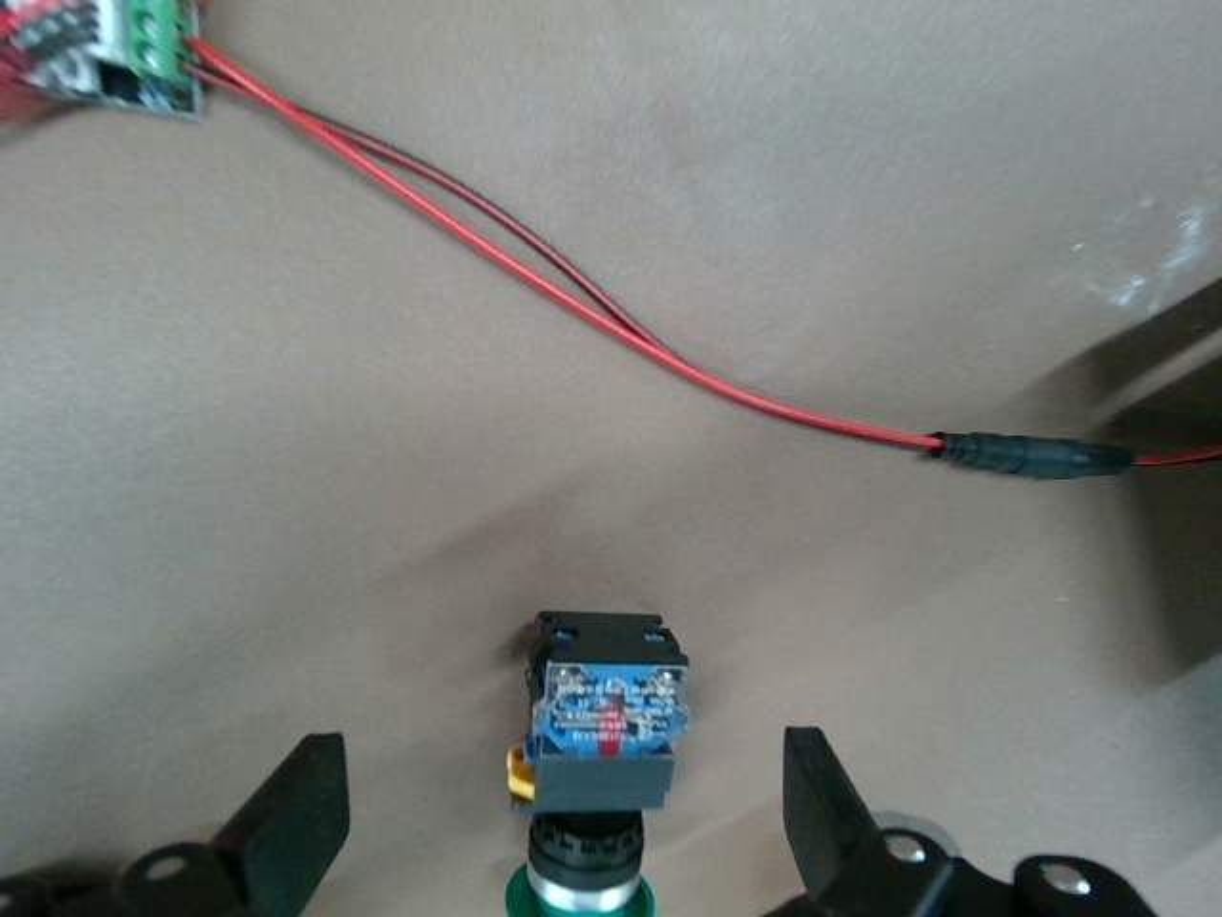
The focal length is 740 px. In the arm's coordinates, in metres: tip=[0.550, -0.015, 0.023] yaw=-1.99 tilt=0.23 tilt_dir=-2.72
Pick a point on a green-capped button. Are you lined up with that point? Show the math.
Green-capped button: pixel (602, 736)
Where the gripper would land: (567, 730)
Error right in the image: about 0.008 m
Error up in the image: about -0.002 m
Image right, in the arm's axes = (cos(yaw), sin(yaw)) = (cos(-1.99), sin(-1.99)) = (-0.407, -0.913)
Image up, in the arm's axes = (-sin(yaw), cos(yaw)) = (0.913, -0.407)
Move = error right * image right + error up * image up = 0.008 * (-0.407, -0.913) + (-0.002) * (0.913, -0.407) = (-0.005, -0.006) m
New position = tip + move = (0.550, -0.015) + (-0.005, -0.006) = (0.545, -0.021) m
Length of the move = sqrt((-0.005)^2 + (-0.006)^2) = 0.008 m
Lined up (within 0.02 m)? 0.008 < 0.02, so yes
